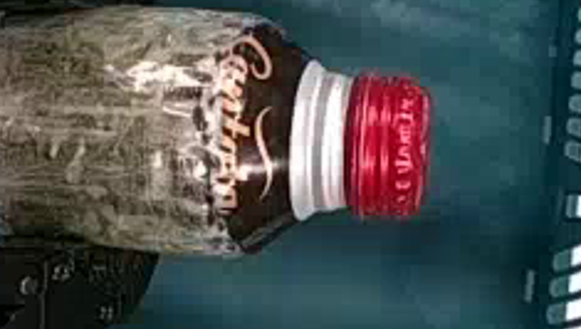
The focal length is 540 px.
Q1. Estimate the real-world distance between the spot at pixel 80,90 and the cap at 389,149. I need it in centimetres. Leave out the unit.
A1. 8.3

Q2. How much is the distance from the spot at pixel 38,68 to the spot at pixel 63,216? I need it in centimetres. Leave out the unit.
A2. 4.1

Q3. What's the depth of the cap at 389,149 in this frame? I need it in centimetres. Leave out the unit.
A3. 13.8

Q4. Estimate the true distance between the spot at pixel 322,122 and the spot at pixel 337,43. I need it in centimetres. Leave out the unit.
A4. 16.3

